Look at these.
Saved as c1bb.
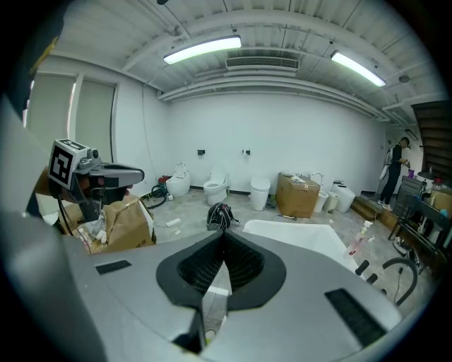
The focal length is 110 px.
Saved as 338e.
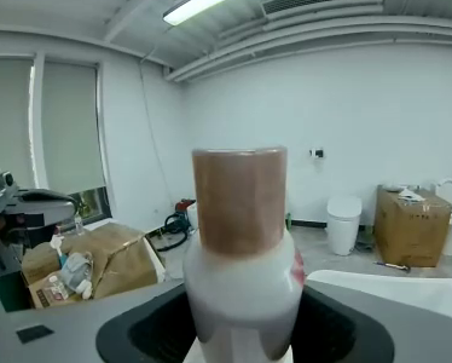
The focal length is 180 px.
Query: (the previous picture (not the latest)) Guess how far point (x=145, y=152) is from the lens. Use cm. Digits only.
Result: 211
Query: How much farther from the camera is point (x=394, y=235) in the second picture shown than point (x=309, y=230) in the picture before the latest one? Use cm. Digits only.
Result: 53
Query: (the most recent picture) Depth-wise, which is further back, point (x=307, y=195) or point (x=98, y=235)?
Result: point (x=307, y=195)
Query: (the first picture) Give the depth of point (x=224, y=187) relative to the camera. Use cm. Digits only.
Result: 232
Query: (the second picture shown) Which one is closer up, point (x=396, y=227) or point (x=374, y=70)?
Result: point (x=396, y=227)
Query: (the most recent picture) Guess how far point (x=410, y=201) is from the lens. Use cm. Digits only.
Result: 120
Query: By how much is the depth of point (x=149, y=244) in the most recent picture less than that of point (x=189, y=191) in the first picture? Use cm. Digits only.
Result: 157
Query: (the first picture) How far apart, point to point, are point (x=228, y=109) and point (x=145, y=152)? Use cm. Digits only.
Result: 221
